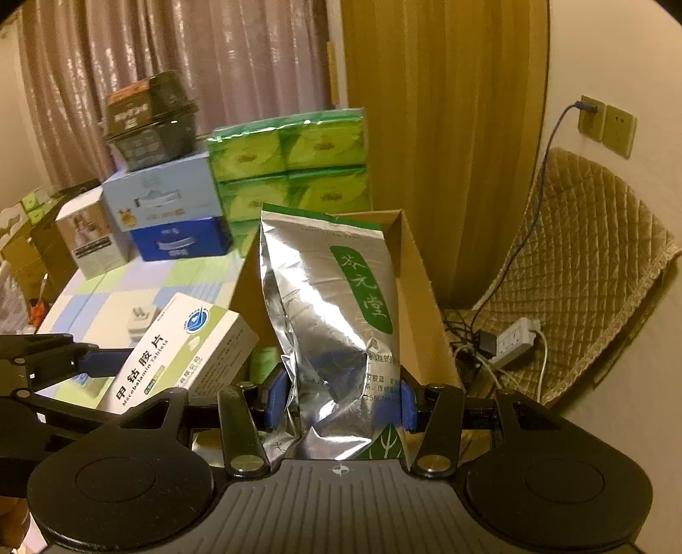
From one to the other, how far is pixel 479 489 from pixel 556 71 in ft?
2.85

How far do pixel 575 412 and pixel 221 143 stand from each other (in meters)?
0.96

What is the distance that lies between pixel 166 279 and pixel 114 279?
16.5 cm

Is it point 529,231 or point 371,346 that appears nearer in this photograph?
point 371,346

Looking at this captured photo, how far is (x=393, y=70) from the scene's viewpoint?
54.7 centimetres

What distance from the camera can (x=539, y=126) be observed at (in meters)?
0.61

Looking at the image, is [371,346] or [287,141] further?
[287,141]

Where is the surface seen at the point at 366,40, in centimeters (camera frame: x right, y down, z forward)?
(5.3, -52.0, 49.8)

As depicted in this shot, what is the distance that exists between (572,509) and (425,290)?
0.31 meters

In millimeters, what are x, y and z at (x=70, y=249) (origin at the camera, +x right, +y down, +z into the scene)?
(-636, -107, 545)

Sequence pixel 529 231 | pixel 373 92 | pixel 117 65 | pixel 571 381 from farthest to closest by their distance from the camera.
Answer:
pixel 117 65, pixel 529 231, pixel 373 92, pixel 571 381

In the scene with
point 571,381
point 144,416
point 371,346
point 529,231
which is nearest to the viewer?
point 144,416

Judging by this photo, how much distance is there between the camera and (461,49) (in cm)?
50.2

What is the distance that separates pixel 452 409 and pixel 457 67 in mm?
732

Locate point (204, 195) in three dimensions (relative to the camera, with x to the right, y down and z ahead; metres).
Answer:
(-0.251, -0.183, 0.533)

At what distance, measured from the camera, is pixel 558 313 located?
57.4 cm

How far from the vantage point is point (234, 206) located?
53.4 centimetres

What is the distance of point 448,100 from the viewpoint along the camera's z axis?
58.9 cm

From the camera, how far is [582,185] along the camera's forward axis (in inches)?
18.83

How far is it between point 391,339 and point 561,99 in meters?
0.80

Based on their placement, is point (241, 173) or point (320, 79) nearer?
point (241, 173)

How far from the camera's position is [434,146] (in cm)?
66.9

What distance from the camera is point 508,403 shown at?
0.254 ft
